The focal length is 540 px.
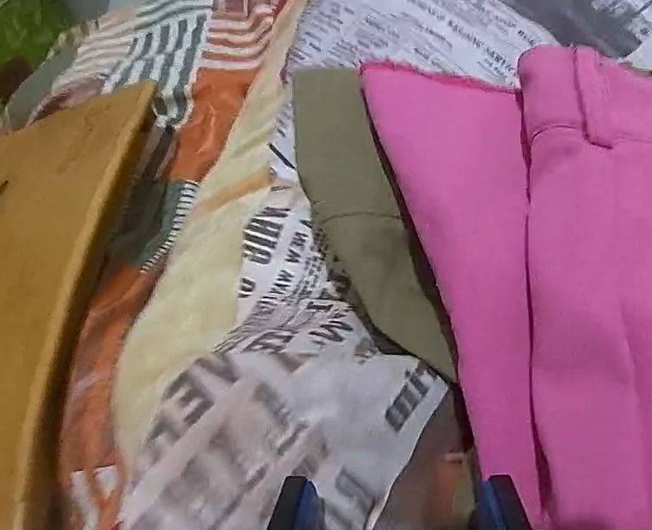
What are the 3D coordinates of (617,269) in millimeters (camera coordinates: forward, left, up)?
(123, -74, 1)

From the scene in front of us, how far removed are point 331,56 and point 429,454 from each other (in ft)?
0.800

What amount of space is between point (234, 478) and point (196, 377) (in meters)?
0.027

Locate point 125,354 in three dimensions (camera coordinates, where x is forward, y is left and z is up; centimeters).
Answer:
(21.6, 8.6, -3.5)

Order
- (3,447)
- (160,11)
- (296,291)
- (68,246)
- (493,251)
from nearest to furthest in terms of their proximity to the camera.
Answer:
1. (493,251)
2. (296,291)
3. (3,447)
4. (68,246)
5. (160,11)

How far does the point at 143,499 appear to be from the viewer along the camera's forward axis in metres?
0.114

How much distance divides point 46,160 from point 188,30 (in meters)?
0.272

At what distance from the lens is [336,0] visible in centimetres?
33.0

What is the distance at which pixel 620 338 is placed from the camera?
11.4 cm

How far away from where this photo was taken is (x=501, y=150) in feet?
0.500

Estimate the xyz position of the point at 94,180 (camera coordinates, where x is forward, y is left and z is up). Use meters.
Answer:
(0.365, 0.169, 0.066)

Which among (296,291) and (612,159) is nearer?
(612,159)

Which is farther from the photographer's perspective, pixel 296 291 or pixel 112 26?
pixel 112 26

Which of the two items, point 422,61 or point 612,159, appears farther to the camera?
point 422,61

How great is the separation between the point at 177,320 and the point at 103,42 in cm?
56.9

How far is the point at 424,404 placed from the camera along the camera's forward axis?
149 millimetres

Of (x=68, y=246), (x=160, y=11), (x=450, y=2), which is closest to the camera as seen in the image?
(x=450, y=2)

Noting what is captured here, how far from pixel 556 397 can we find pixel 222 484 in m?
0.083

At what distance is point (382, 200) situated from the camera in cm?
18.5

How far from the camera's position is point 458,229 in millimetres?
143

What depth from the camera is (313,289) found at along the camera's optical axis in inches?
8.36

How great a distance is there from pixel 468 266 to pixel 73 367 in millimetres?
254

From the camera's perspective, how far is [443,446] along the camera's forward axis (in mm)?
143
